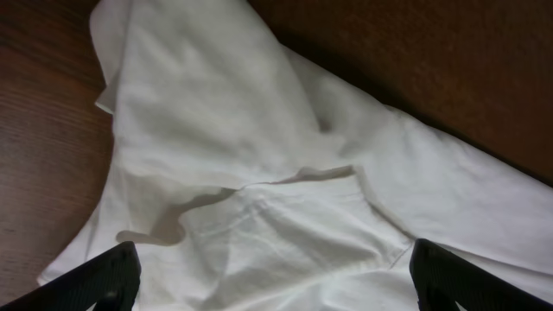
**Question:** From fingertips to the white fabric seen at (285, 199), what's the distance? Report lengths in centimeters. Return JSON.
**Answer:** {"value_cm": 9.7}

